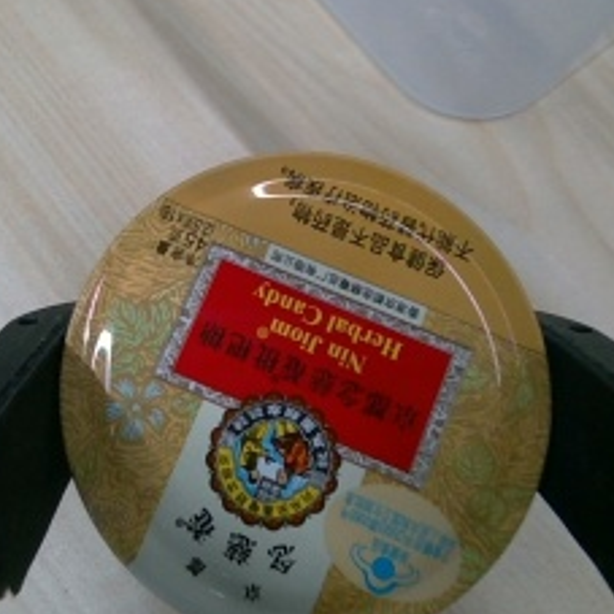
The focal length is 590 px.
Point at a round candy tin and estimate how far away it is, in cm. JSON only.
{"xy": [304, 396], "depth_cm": 7.8}
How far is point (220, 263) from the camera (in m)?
0.080
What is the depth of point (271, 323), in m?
0.079
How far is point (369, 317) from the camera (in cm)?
7.9
